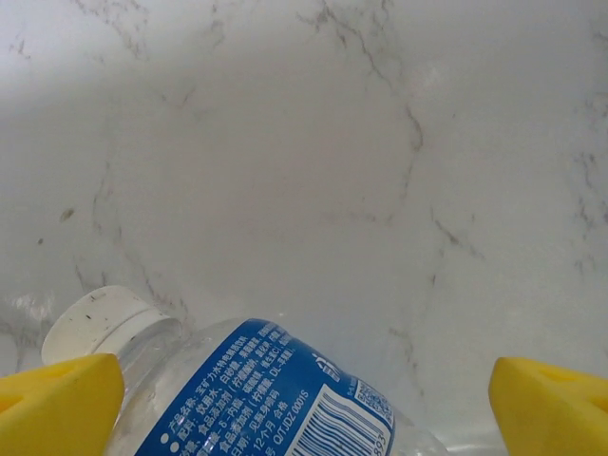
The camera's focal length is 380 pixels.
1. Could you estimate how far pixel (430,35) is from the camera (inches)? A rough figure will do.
6
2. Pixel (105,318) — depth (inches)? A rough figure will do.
4
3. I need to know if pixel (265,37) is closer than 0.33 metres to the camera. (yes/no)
yes
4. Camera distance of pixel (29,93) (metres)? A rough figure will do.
0.18
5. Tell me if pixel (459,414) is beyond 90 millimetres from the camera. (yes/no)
yes
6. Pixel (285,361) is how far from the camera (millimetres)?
88
